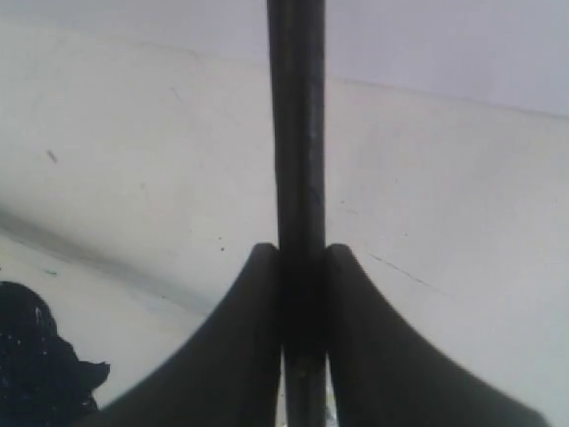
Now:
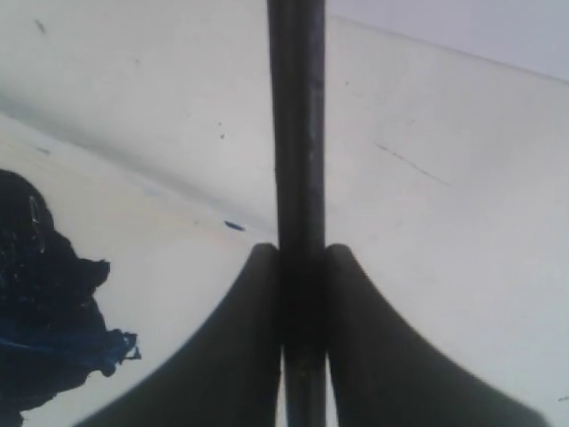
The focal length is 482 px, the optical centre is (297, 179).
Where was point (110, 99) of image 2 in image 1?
[116, 218]
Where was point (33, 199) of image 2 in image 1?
[39, 310]
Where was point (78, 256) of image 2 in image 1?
[80, 359]
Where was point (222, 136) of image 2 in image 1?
[222, 249]
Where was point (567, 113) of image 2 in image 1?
[553, 228]
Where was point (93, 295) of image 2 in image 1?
[93, 395]
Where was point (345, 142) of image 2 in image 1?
hidden
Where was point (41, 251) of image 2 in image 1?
[44, 354]
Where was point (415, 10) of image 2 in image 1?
[407, 139]
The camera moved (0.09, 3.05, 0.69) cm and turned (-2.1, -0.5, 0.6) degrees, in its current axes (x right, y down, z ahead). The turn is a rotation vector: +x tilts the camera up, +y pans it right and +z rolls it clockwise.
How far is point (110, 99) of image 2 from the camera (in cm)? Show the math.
Match in image 1: (116, 218)
Lens distortion: small
Without the rotation = (116, 218) rotated by (2.1, 0.5, -0.6) degrees = (122, 202)
Shift in y = 202 - 99 = 103 px
Pixels from centre = 202 - 179 = 23 px
Depth = (focal length · move down - pixels from centre · move ahead) / shift = (482 · 3.05 - 23 · 0.69) / 103 = (1470.1 - 15.87) / 103 = 1454.23 / 103 = 14.1 cm
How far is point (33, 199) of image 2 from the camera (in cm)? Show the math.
Match in image 1: (39, 310)
Lens distortion: small
Without the rotation = (39, 310) rotated by (2.1, 0.5, -0.6) degrees = (48, 293)
Shift in y = 293 - 199 = 94 px
Pixels from centre = 293 - 179 = 114 px
Depth = (focal length · move down - pixels from centre · move ahead) / shift = (482 · 3.05 - 114 · 0.69) / 94 = (1470.1 - 78.66) / 94 = 1391.44 / 94 = 14.8 cm
